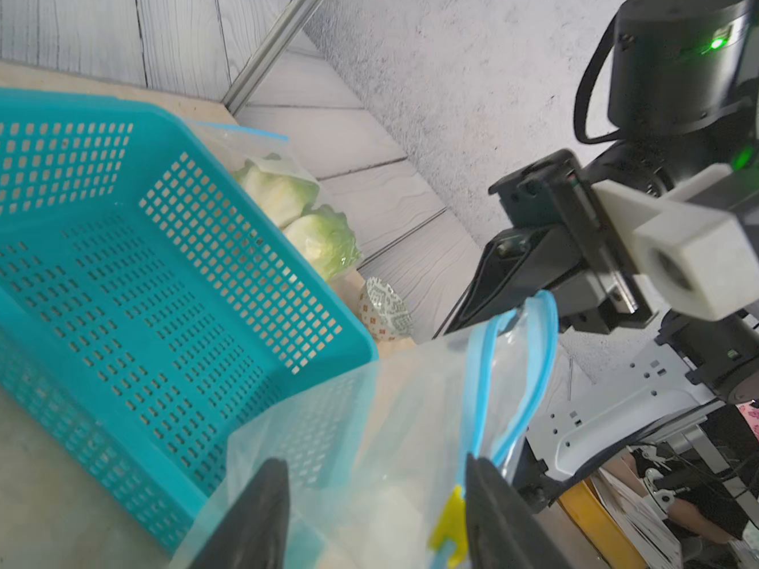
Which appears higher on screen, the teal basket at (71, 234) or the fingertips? The teal basket at (71, 234) is higher in the picture.
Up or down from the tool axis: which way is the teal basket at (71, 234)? Go down.
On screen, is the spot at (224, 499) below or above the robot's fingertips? In the picture, the spot at (224, 499) is below the robot's fingertips.
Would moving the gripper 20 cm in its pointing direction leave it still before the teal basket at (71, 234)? Yep.
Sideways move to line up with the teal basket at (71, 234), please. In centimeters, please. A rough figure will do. It's 26 cm left.
